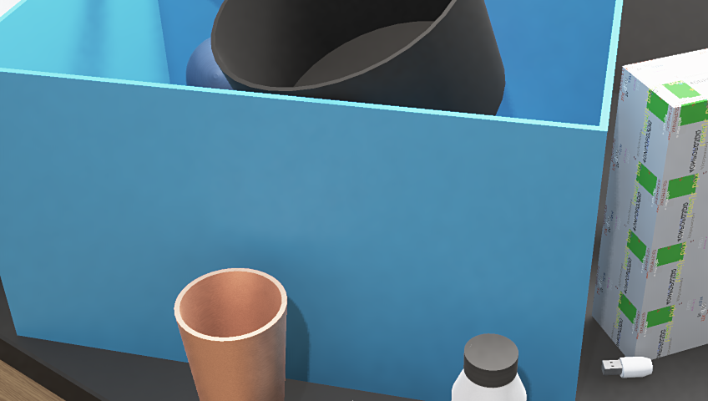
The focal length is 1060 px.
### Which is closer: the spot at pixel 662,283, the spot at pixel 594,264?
spot at pixel 662,283

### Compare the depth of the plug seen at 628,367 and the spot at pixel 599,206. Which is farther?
spot at pixel 599,206

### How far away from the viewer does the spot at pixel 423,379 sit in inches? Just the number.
27.3

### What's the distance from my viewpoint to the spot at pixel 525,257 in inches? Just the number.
24.3

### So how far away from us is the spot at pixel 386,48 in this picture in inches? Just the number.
29.4

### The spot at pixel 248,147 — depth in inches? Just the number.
24.5

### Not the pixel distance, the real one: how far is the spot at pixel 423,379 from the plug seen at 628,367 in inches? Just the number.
5.5

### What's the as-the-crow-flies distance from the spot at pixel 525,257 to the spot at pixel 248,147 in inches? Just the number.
6.9

